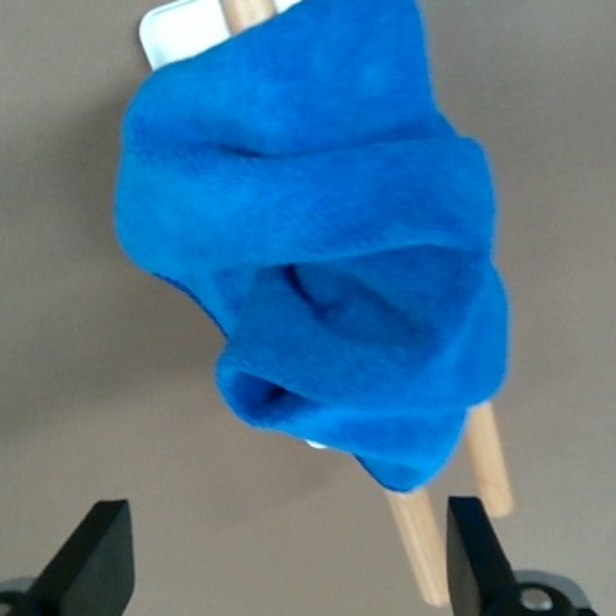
### Tell me how wide the towel is. Round it.
approx. 10 cm

### between the rods and the towel which is further from camera
the rods

### I need the actual distance from the rods seen at x=422, y=540 to the towel seen at x=311, y=240, not the on-screen one. Round it.
approx. 14 cm

